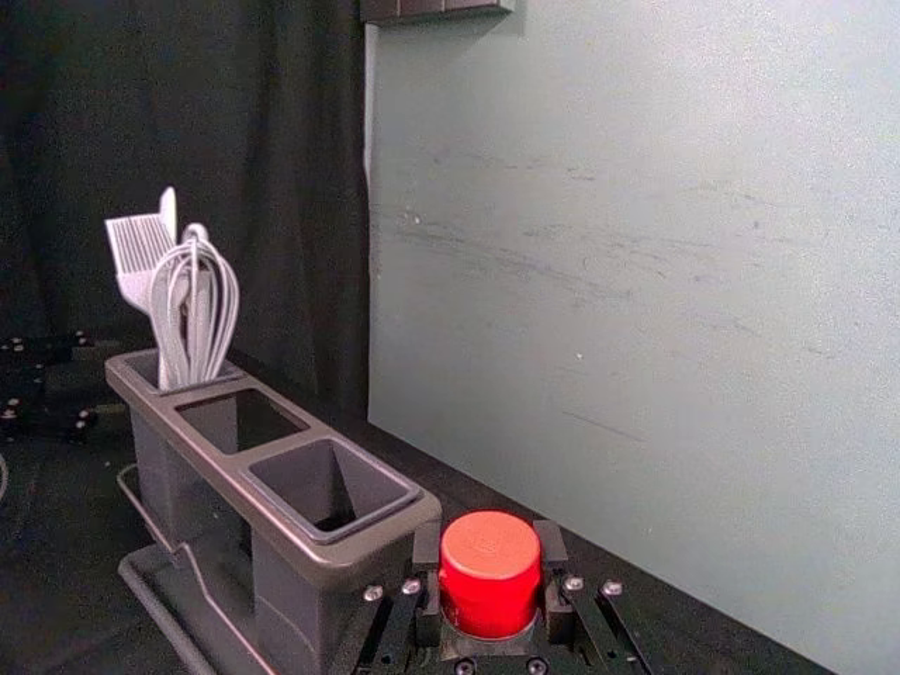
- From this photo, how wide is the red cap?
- 2.5 centimeters
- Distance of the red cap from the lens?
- 13.1 centimeters
